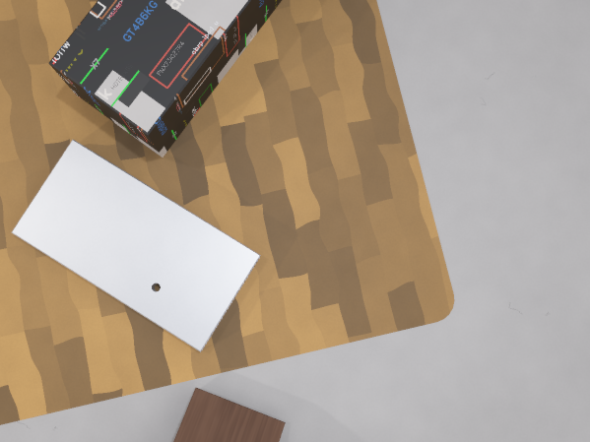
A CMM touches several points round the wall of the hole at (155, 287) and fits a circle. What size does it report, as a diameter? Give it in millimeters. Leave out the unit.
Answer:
4
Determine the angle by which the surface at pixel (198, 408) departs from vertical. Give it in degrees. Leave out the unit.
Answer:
64
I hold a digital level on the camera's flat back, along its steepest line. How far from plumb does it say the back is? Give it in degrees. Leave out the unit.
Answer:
82
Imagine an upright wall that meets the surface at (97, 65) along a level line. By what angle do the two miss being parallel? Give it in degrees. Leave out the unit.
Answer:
90
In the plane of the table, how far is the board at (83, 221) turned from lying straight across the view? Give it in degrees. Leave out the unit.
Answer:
31
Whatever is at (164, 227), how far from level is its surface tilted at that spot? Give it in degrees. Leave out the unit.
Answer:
0
